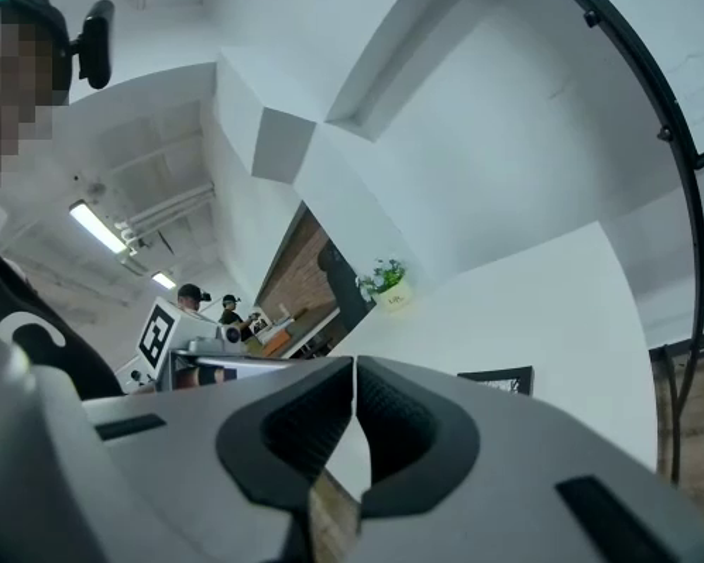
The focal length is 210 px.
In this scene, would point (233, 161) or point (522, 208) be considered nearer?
point (522, 208)

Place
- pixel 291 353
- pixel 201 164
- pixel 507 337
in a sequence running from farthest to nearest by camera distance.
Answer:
pixel 201 164 > pixel 291 353 > pixel 507 337

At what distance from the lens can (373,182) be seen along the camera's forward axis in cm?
70.8

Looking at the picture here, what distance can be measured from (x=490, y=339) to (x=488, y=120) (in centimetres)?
61.1

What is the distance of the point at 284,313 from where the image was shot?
138.73 inches

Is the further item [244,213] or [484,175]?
[244,213]

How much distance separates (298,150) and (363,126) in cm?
29.7

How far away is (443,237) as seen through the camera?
0.813 m

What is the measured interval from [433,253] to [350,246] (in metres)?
0.378

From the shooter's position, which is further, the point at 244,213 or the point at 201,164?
the point at 201,164

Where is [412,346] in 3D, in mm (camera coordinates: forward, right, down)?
(487, 141, 154)

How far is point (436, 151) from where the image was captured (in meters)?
0.627

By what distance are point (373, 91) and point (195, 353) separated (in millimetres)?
932

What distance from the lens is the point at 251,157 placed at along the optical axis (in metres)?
0.832

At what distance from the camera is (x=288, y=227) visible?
149.7cm

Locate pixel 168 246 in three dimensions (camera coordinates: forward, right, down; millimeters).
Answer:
(3090, -3246, -530)

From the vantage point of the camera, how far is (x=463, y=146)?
557 millimetres

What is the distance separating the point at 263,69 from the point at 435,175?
0.865 m

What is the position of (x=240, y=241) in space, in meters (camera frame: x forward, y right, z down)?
(2.664, -1.505, -0.504)

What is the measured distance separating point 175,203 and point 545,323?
10.815 feet

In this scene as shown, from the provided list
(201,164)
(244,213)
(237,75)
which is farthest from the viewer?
(201,164)

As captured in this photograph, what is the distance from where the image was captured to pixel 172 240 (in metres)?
3.156

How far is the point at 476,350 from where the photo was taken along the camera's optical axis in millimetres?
336
